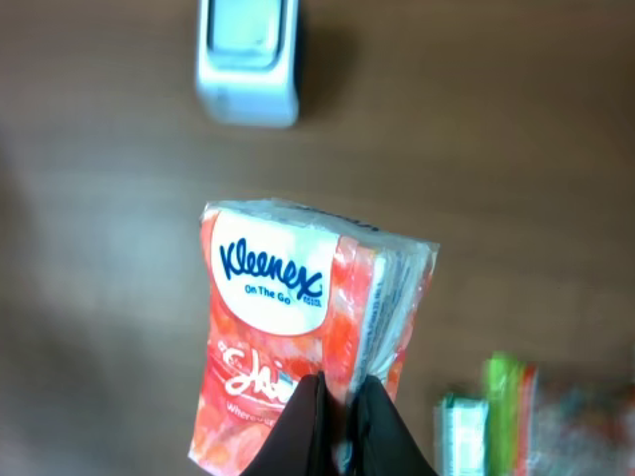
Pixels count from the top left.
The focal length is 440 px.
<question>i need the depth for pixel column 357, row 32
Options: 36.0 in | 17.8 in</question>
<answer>17.8 in</answer>
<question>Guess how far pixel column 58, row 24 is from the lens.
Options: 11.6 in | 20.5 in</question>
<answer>20.5 in</answer>
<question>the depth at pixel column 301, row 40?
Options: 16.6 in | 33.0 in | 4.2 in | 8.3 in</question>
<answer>16.6 in</answer>
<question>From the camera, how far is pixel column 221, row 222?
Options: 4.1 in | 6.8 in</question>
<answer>4.1 in</answer>
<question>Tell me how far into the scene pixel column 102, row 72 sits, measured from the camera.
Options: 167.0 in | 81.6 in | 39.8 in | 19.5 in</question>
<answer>19.5 in</answer>
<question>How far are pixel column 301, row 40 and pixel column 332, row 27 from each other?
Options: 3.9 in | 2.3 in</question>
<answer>2.3 in</answer>
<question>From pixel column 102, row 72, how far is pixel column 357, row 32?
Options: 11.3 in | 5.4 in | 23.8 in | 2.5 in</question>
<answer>11.3 in</answer>
